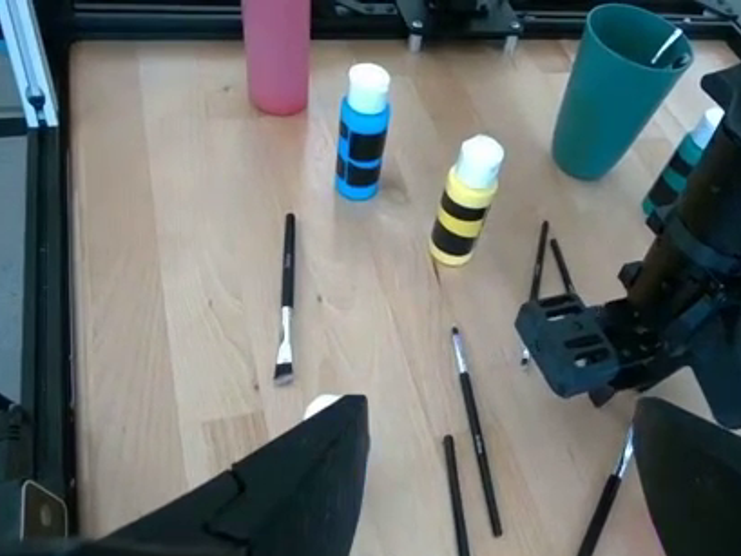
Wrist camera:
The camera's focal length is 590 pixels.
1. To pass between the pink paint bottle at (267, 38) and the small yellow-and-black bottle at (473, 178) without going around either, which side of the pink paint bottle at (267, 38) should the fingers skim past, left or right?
Right.
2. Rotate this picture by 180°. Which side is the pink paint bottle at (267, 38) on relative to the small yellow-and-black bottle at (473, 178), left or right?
Right.
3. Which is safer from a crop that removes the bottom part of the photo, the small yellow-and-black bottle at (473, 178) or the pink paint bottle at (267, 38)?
The pink paint bottle.
